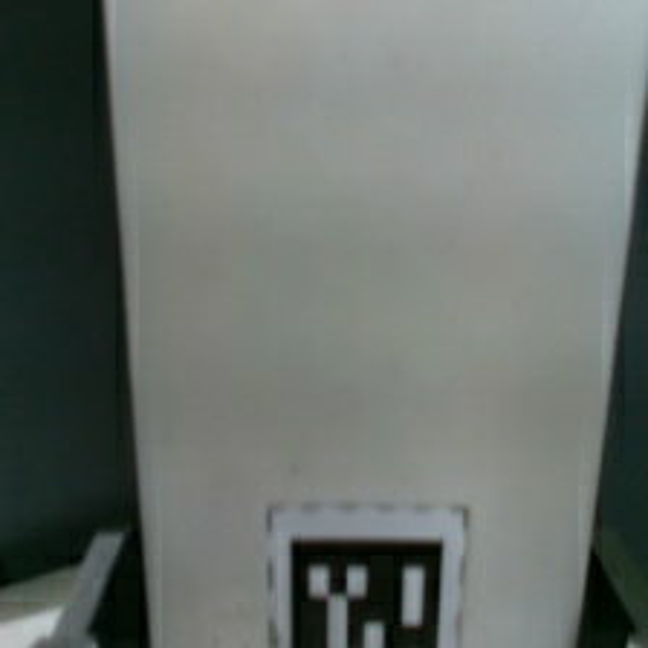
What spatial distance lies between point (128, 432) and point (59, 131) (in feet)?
0.392

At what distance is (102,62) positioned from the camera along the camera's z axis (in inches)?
11.01

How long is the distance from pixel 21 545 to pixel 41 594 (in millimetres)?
31

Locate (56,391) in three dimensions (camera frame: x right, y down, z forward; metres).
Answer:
(-0.188, 0.028, 0.317)

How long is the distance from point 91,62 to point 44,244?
76mm

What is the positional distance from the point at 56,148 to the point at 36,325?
0.071 meters

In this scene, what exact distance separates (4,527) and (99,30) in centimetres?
21.8

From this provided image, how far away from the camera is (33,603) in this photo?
0.320 metres

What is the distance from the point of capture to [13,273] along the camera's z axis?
30.4cm

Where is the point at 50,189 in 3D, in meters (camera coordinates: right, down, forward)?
(-0.177, -0.046, 0.293)

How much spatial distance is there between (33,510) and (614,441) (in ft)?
1.363

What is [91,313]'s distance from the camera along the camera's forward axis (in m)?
0.307

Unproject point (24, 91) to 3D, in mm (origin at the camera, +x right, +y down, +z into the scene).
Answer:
(-188, -79, 282)

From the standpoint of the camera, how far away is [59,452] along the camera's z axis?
0.325 metres

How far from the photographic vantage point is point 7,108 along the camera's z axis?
28.4cm

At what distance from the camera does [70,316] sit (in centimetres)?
30.7

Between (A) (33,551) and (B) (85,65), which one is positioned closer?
(B) (85,65)

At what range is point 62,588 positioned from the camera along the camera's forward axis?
1.062ft

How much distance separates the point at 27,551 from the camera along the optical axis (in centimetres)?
33.8
